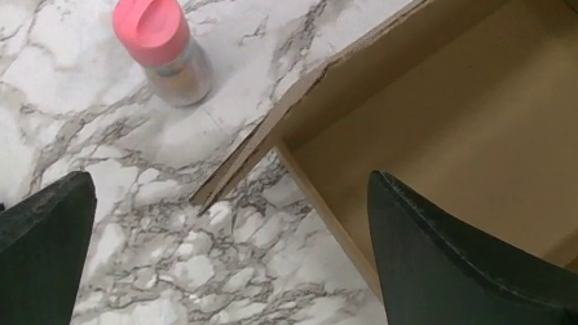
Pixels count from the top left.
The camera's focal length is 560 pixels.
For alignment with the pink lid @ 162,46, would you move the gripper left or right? left
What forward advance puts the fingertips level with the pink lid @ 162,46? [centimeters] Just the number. 16.4
